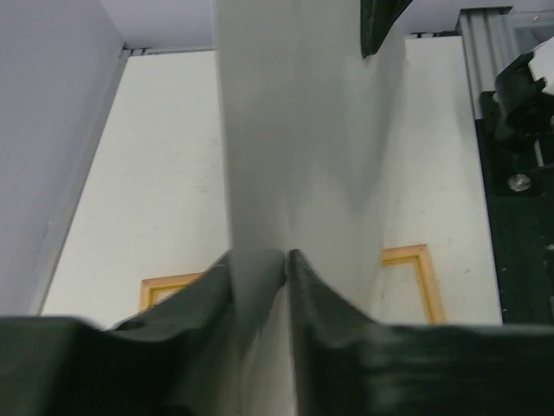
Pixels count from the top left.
Of the spot at pixel <202, 130> and the spot at pixel <107, 298>, the shallower in depth is the spot at pixel <107, 298>.
Of the spot at pixel <422, 200> and the spot at pixel <62, 392>, the more distant from the viewpoint is the spot at pixel <422, 200>.
The camera is separated from the spot at pixel <93, 259> by 64.0 cm.
